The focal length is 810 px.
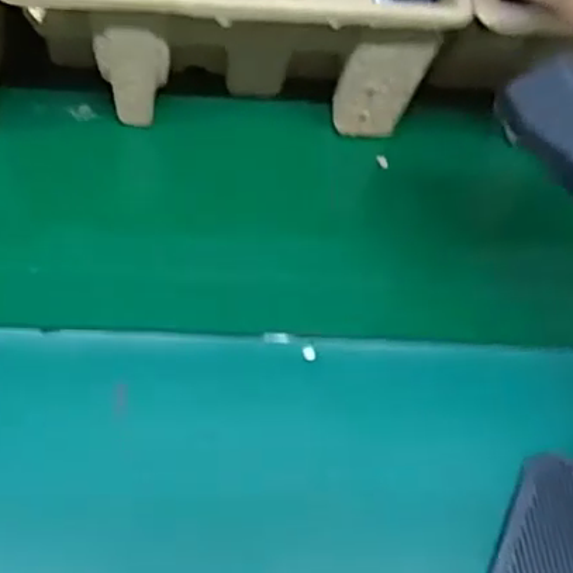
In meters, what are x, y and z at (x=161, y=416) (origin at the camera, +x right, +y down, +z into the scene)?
(-0.060, 0.062, 0.384)

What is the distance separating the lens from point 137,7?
1.185 feet

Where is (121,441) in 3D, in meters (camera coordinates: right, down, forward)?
(-0.078, 0.073, 0.377)

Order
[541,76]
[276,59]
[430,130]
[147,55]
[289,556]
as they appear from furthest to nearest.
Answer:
1. [430,130]
2. [276,59]
3. [147,55]
4. [289,556]
5. [541,76]

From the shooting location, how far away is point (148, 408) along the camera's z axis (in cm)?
38.4

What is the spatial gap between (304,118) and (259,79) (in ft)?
0.177

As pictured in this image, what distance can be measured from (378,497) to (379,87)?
20.9 cm

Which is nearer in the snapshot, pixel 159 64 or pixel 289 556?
pixel 289 556

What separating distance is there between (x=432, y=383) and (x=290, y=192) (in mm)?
183

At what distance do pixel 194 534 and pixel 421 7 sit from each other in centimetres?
26.1

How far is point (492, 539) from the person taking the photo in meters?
0.373

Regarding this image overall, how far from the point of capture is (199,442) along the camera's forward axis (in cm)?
38.2

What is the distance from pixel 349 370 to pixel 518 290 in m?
0.174

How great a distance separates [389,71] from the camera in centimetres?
41.9

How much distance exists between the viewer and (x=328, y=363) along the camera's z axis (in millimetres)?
398

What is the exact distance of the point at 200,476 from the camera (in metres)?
0.377

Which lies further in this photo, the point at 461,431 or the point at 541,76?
the point at 461,431

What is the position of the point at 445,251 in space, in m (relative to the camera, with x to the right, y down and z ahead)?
(0.102, -0.023, 0.534)

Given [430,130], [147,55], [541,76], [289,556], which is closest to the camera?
[541,76]

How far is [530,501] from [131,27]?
29.0 centimetres

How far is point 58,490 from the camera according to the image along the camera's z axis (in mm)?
365

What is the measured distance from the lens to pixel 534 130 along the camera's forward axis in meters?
0.323

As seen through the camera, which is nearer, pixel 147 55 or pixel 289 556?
pixel 289 556
